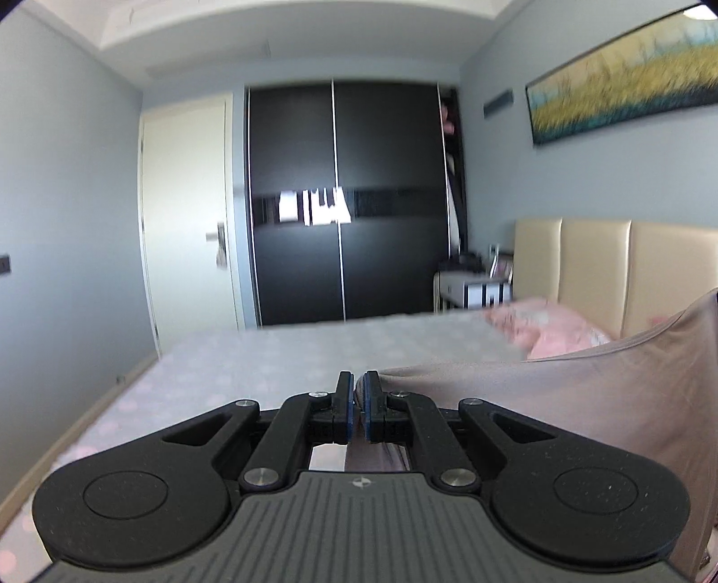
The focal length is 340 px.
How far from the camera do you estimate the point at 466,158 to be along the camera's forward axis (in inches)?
103.93

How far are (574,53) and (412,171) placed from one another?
1.65m

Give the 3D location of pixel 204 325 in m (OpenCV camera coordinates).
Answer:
(-1.295, 0.208, 2.579)

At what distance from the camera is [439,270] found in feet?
8.84

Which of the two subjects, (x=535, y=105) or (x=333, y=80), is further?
(x=333, y=80)

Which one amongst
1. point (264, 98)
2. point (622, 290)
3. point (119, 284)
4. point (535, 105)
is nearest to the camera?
point (622, 290)

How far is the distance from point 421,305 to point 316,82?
6.843 ft

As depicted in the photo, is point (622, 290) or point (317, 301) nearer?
point (622, 290)

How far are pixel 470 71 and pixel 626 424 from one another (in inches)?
115.91

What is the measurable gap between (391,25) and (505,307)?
80.04 inches

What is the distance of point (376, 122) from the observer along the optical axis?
96.96 inches

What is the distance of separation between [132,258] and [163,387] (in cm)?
170.3

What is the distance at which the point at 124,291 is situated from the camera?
208.5 cm

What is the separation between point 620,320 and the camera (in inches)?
42.70

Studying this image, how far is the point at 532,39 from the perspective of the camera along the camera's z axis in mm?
1347

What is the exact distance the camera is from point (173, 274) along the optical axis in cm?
246.2

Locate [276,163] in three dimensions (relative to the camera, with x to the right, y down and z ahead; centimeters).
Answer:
(-66.7, -109.0, 245.0)

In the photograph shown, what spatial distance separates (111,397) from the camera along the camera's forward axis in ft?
5.85

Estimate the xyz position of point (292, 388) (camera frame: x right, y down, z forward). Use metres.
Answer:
(-0.226, 0.292, 1.084)

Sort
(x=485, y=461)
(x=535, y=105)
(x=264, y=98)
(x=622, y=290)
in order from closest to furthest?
1. (x=485, y=461)
2. (x=622, y=290)
3. (x=535, y=105)
4. (x=264, y=98)

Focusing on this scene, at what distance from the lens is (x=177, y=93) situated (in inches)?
84.03

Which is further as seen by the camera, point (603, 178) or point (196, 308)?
point (196, 308)

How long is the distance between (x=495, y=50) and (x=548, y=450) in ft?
8.77
